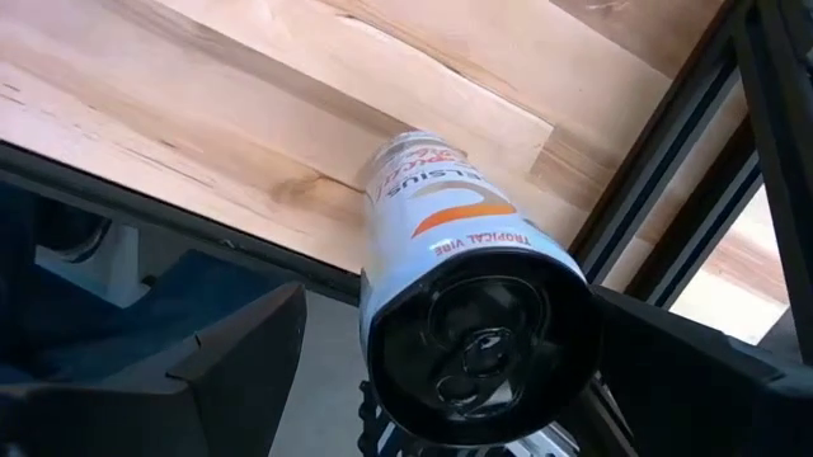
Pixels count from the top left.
Estimate the distance between the camera and the white canned beverage @ (464, 305). (in cm)
=> 9.7 cm
